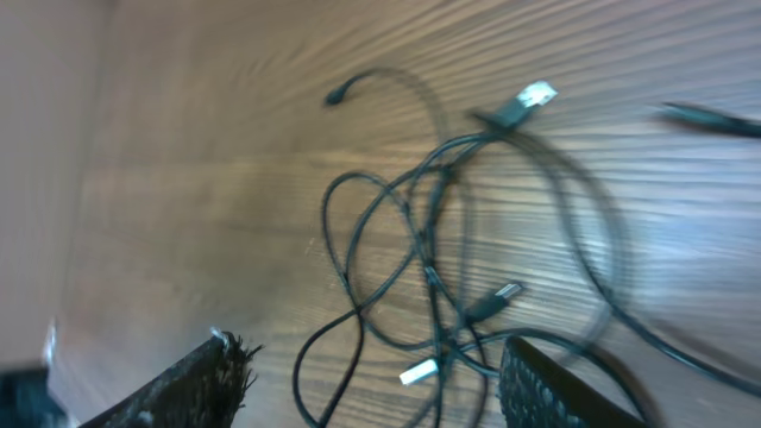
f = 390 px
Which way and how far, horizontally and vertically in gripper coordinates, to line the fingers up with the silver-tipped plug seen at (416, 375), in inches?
1.1 inches to the right and 5.9 inches down

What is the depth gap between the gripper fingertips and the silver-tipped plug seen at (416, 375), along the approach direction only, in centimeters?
approx. 13.0 centimeters

